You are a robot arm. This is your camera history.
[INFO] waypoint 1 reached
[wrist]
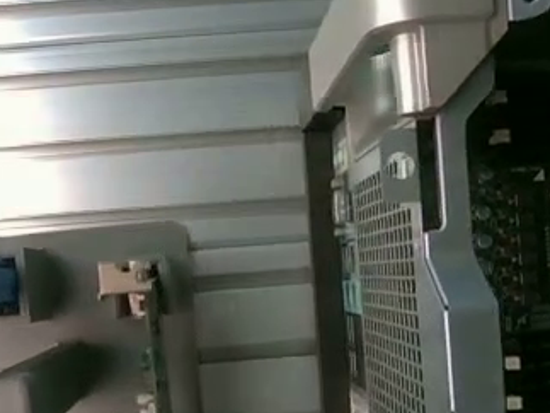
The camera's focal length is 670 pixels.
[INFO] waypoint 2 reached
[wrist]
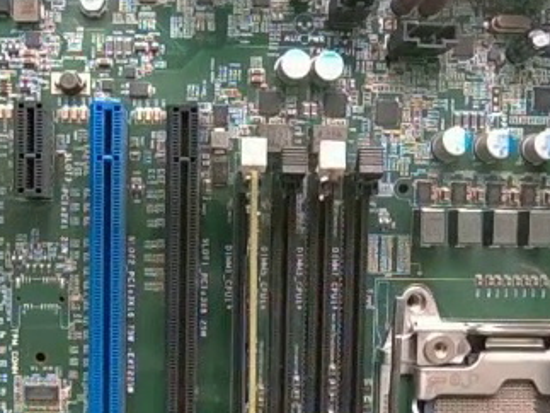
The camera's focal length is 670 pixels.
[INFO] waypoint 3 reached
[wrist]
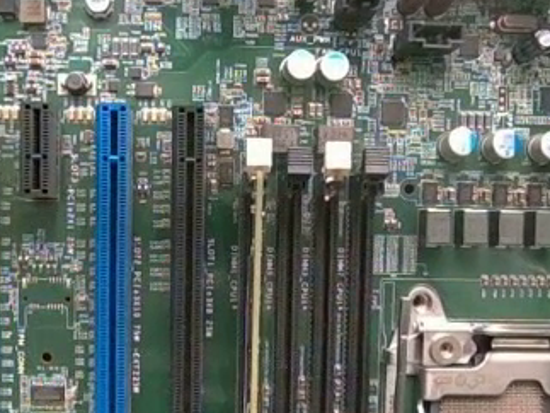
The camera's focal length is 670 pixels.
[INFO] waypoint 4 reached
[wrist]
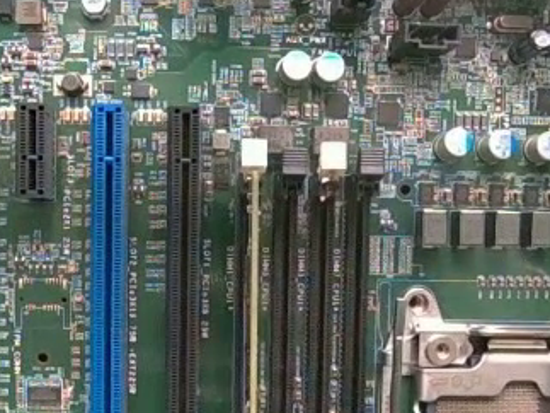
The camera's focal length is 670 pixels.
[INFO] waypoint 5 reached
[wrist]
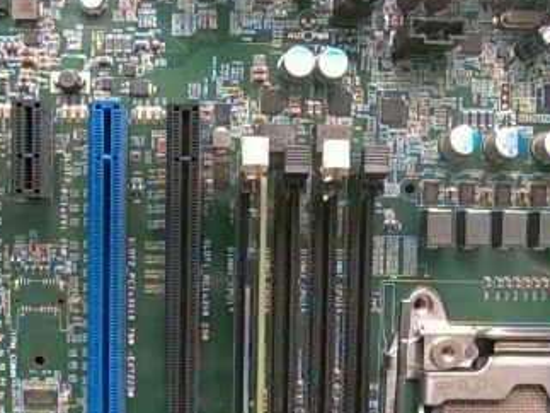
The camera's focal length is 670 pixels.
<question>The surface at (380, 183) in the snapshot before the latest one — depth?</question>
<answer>The surface at (380, 183) in the snapshot before the latest one sits about 7.7 inches away.</answer>
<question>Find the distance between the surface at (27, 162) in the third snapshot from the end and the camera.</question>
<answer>I'd say 7.0 inches.</answer>
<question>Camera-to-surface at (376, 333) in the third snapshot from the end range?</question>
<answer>It's 7.6 inches away.</answer>
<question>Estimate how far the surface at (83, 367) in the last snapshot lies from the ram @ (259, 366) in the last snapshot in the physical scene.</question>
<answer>1.9 inches</answer>
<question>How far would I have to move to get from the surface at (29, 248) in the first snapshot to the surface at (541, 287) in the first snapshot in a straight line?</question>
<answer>10.6 inches</answer>
